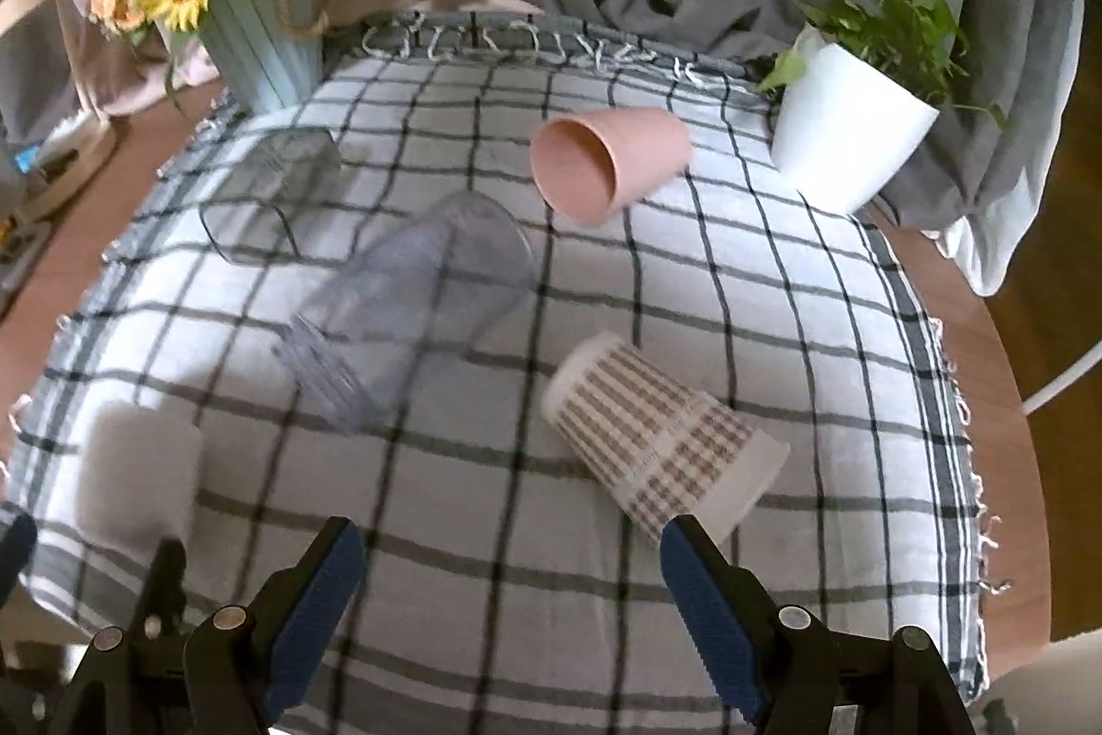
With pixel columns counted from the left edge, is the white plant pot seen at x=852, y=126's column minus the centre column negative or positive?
Positive
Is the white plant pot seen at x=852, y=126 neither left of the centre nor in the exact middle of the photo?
Yes
